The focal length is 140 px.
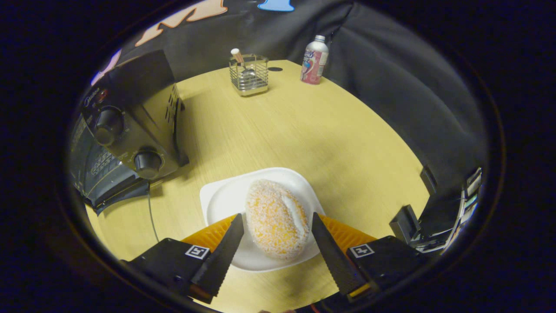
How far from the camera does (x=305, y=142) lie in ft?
0.746

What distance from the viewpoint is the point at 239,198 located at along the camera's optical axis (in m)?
0.165

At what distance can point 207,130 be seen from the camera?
223mm

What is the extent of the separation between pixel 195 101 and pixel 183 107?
35 millimetres

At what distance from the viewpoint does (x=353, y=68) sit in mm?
434

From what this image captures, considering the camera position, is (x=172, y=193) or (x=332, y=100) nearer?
(x=172, y=193)

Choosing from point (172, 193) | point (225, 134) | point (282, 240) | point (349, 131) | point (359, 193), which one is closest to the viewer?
point (282, 240)

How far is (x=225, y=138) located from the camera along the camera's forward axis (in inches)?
8.52

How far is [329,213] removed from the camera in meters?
0.171

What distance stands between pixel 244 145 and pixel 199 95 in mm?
241

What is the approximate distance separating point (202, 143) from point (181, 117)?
0.121 metres

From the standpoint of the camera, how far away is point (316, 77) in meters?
0.327

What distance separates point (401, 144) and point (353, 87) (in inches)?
16.21

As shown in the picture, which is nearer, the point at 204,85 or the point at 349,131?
the point at 349,131

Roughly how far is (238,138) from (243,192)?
0.103 m

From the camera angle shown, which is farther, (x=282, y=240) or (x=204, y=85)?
(x=204, y=85)

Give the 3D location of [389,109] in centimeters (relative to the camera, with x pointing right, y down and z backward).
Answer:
(43.1, -24.2, -40.8)

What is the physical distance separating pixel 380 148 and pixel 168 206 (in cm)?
39.2

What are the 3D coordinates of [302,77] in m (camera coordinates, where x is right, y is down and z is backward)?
(0.062, -0.280, -0.337)

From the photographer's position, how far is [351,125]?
0.266 metres

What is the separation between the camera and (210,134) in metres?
0.219

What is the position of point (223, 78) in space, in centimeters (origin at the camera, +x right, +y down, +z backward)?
(-17.9, -29.7, -34.0)

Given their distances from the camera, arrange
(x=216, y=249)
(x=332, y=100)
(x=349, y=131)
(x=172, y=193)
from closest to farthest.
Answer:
(x=216, y=249) < (x=172, y=193) < (x=349, y=131) < (x=332, y=100)
